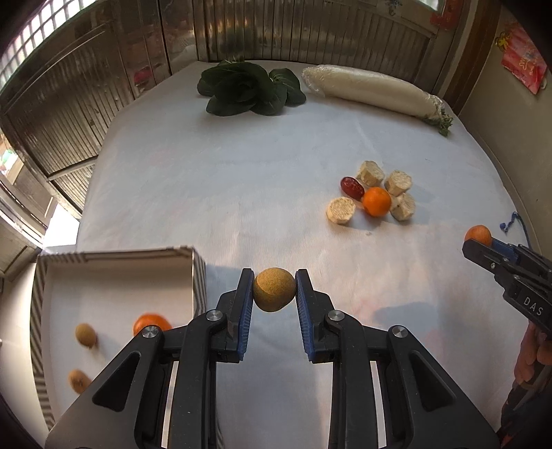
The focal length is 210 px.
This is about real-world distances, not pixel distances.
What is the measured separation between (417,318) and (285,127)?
0.285 m

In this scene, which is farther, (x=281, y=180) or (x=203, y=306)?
(x=281, y=180)

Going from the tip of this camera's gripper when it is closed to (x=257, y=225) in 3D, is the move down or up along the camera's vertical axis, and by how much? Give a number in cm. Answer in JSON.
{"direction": "up", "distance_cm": 3.5}

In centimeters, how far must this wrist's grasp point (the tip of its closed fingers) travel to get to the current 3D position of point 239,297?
4.1

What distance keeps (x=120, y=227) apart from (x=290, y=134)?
0.243m

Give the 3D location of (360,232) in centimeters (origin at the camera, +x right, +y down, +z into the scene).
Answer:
(8.8, 0.7, 20.3)

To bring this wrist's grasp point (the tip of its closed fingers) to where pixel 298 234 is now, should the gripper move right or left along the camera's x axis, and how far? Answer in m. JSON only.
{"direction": "right", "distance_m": 0.024}

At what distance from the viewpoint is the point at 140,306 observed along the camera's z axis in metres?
0.156

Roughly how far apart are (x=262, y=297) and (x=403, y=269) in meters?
0.160

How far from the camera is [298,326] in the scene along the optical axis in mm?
159

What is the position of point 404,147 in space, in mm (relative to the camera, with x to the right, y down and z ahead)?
(210, -124, 277)

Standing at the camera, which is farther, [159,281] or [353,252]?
[353,252]

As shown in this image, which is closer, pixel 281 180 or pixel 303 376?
pixel 303 376

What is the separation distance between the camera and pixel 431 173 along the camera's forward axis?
0.256m

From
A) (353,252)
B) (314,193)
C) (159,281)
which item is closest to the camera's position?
(159,281)

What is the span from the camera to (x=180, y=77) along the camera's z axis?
13.93 inches

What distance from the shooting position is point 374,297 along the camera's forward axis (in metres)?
0.171

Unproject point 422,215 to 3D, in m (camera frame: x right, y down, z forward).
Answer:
(0.187, -0.013, 0.218)

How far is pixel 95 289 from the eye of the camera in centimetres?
15.6

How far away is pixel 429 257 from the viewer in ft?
0.628

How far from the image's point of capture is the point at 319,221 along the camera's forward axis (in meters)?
0.207

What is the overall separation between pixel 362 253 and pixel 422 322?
10.0 centimetres

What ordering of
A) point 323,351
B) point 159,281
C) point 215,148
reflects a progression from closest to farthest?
point 323,351 → point 159,281 → point 215,148

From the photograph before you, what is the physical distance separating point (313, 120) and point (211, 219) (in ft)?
0.696

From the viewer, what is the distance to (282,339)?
15.4 cm

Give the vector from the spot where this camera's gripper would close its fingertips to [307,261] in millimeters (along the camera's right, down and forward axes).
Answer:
(31, -2, 56)
